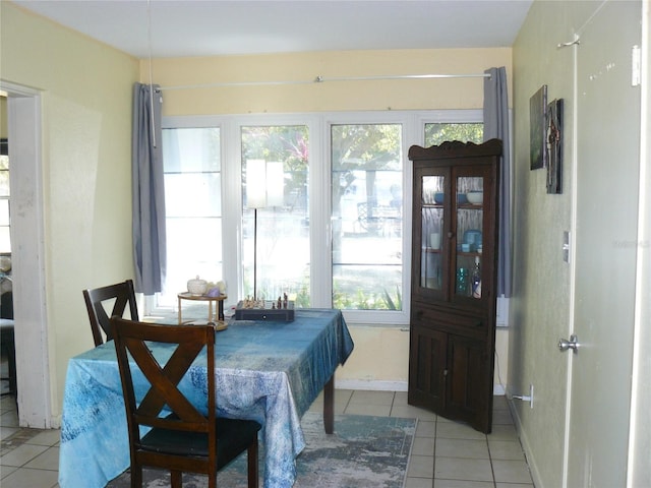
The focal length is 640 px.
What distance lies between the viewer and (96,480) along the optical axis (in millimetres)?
2998

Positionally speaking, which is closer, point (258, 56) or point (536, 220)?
point (536, 220)

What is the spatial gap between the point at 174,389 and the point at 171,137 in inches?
116

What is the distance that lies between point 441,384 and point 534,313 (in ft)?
3.29

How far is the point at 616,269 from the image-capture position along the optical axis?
6.18 ft

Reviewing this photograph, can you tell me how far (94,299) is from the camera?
324 cm

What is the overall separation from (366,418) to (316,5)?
2.59 meters

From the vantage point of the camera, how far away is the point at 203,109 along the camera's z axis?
194 inches

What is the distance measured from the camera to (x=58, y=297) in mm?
4008

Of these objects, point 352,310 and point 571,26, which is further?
point 352,310

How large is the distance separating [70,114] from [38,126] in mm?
294

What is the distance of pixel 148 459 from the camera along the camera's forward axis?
8.39 ft

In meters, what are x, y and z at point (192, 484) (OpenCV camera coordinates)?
(-0.67, 1.22, 3.23)

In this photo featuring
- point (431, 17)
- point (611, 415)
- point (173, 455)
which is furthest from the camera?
point (431, 17)

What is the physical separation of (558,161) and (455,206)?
1371mm

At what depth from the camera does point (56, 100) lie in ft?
12.9

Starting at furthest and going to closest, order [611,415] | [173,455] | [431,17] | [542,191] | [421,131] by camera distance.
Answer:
1. [421,131]
2. [431,17]
3. [542,191]
4. [173,455]
5. [611,415]

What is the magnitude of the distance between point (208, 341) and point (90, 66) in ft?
8.91

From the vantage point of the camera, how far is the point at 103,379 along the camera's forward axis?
2771 mm

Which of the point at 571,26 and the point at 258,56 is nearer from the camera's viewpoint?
the point at 571,26

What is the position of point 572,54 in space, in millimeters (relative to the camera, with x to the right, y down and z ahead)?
(986, -758, 2543)

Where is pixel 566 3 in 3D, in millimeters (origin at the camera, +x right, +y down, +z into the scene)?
(1013, -1013, 2680)

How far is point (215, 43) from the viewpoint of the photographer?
14.6 feet
